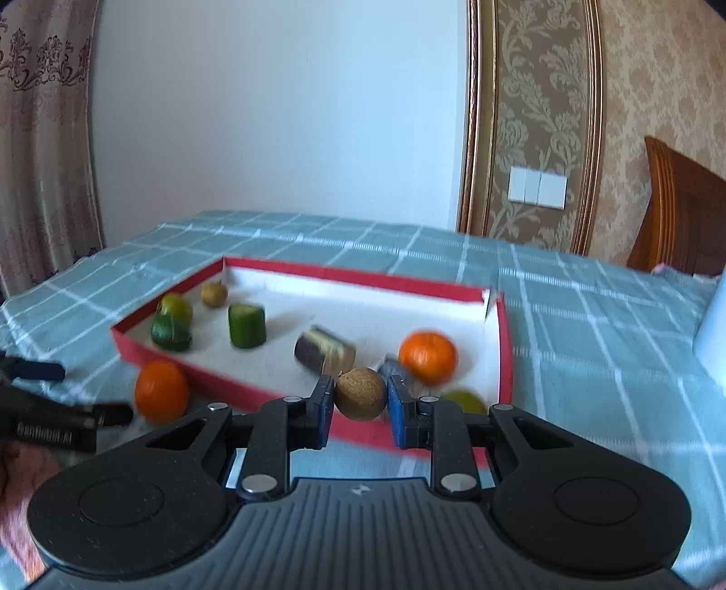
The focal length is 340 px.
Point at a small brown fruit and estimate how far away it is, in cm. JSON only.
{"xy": [361, 398], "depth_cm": 12.1}
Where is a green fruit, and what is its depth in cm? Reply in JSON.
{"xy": [172, 304], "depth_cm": 28.4}
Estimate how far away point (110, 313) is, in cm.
32.6
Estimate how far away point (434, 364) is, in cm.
23.2
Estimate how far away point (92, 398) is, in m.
0.204
